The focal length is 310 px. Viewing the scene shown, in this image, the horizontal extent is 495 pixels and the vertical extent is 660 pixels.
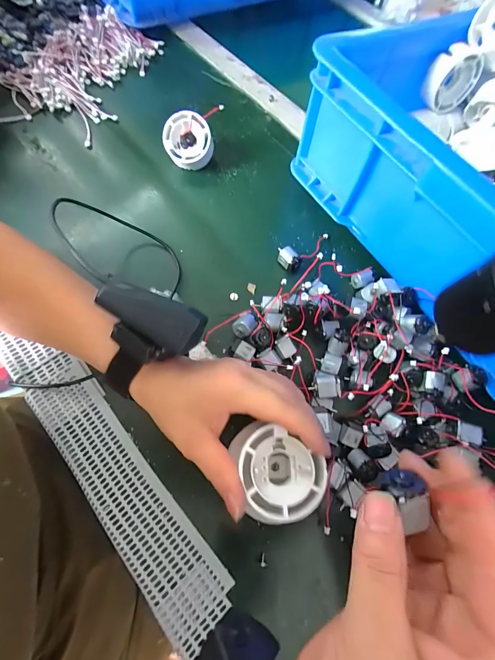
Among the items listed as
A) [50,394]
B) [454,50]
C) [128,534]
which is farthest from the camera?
[454,50]

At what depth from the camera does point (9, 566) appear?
159mm

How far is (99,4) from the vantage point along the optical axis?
46.8 cm

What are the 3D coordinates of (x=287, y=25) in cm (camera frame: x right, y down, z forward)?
(7.3, -55.6, 55.9)

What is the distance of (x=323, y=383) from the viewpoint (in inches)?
10.30

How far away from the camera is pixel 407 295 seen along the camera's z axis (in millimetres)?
292

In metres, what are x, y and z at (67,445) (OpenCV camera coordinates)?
(-0.151, 0.097, 0.258)

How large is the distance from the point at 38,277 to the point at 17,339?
0.307ft

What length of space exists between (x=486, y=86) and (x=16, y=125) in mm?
550

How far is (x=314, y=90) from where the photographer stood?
281 millimetres

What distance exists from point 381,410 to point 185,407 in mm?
174

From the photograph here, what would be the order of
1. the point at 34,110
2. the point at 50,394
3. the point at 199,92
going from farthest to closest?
1. the point at 199,92
2. the point at 34,110
3. the point at 50,394

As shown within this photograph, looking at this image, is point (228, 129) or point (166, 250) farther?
point (228, 129)

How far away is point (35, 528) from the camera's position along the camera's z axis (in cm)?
18.3

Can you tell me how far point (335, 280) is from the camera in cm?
33.0

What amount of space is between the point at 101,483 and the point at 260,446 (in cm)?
15.0

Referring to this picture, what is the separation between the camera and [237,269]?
338mm

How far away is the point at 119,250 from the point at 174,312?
0.183 metres

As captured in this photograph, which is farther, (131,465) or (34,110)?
(34,110)

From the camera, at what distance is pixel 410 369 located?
0.900ft

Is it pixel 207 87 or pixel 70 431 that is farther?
pixel 207 87

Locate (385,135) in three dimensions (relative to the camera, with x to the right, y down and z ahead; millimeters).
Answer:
(109, -153, 240)

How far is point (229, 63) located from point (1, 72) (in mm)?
313
